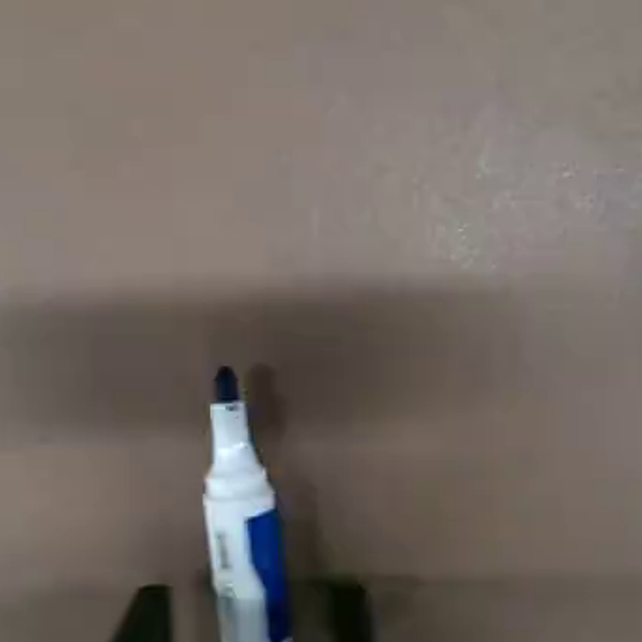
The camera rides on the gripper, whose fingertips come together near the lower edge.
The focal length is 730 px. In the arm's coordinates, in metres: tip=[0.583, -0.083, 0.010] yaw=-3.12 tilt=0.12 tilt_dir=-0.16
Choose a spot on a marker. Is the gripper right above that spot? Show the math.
Marker: at (244, 519)
Where the gripper would land: (255, 616)
Offset right in the image ≈ 0.000 m
Offset up in the image ≈ 0.026 m
Image right, in the arm's axes = (cos(yaw), sin(yaw)) = (cos(-3.12), sin(-3.12)) = (-1.000, -0.022)
Image up, in the arm's axes = (-sin(yaw), cos(yaw)) = (0.022, -1.000)
Move = offset right × image right + offset up × image up = 0.000 × (-1.000, -0.022) + 0.026 × (0.022, -1.000) = (0.001, -0.026) m
Goal = tip + move = (0.583, -0.083) + (0.001, -0.026) = (0.584, -0.109) m
Distance to move = √(0.001² + (-0.026)²) = 0.026 m
Lined up (within 0.02 m)? 0.026 ≥ 0.02, so no
